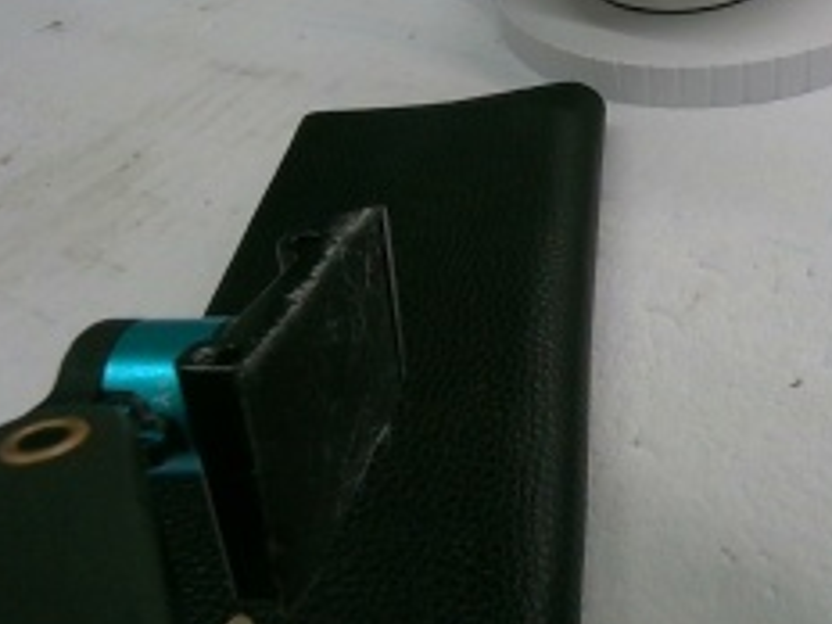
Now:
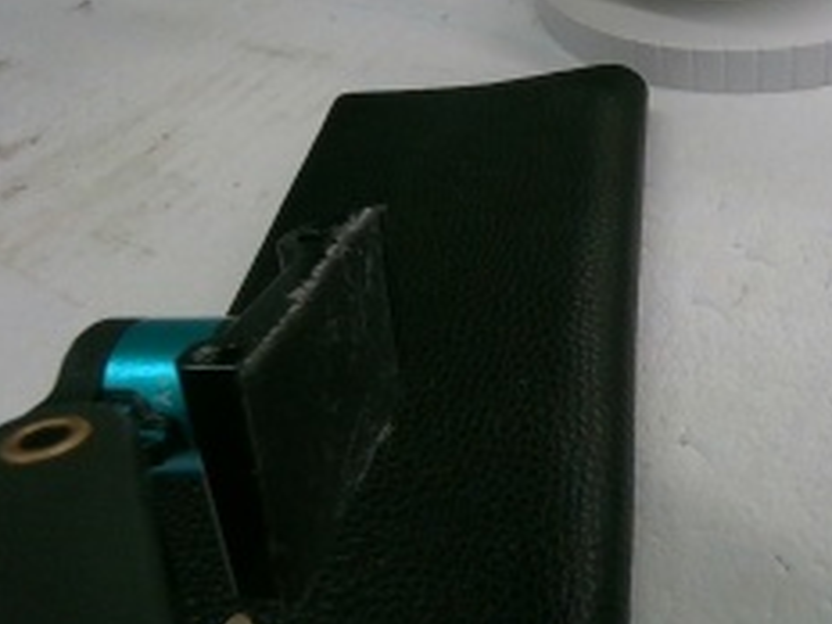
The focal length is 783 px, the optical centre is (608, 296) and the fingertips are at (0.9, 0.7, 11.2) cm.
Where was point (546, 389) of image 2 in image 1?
[503, 393]
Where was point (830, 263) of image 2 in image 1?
[777, 270]
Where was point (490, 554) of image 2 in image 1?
[449, 551]
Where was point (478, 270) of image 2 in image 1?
[440, 282]
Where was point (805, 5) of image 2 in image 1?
[757, 22]
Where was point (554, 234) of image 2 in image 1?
[512, 247]
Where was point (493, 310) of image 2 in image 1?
[453, 319]
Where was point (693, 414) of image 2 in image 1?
[646, 416]
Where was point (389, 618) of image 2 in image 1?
[352, 613]
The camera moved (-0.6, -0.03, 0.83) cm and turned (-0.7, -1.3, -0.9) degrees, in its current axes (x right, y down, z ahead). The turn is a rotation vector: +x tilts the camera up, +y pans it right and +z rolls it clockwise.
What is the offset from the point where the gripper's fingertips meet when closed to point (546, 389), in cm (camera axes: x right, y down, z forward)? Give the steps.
In image 1: (503, 393)
Lens distortion: small
Without the rotation = (503, 393) rotated by (0.7, 1.3, 0.9) degrees = (520, 382)
Parallax in x = 520 - 546 = -26 px
Pixels from centre = 520 - 608 = -88 px
Depth = (focal length * move right - pixels from centre * move ahead) / parallax = (783 * (-0.6) - (-88) * 0.83) / (-26) = (-469.8 - (-73.04)) / (-26) = -396.76 / (-26) = 15.3 cm
Right of the camera = (x - centre x) * depth / focal length = (546 - 608) * 15.3 / 783 = -1.2 cm
Down from the camera = (y - centre y) * depth / focal length = (389 - 296) * 15.3 / 783 = 1.8 cm
Offset = (right, down, depth) - fingertips = (-1.2, 1.8, 15.3) - (0.9, 0.7, 11.2) = (-2.1, 1.1, 4.1) cm
Between the fingers? no
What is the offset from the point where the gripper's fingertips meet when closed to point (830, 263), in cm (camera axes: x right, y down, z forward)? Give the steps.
In image 1: (777, 270)
Lens distortion: small
Without the rotation = (777, 270) rotated by (0.7, 1.3, 0.9) degrees = (796, 263)
Parallax in x = 796 - 830 = -34 px
Pixels from centre = 796 - 608 = 188 px
Depth = (focal length * move right - pixels from centre * move ahead) / parallax = (783 * (-0.6) - 188 * 0.83) / (-34) = (-469.8 - 156.04) / (-34) = -625.84 / (-34) = 18.4 cm
Right of the camera = (x - centre x) * depth / focal length = (830 - 608) * 18.4 / 783 = 5.2 cm
Down from the camera = (y - centre y) * depth / focal length = (263 - 296) * 18.4 / 783 = -0.8 cm
Offset = (right, down, depth) - fingertips = (5.2, -0.8, 18.4) - (0.9, 0.7, 11.2) = (4.3, -1.5, 7.2) cm
Between the fingers? no
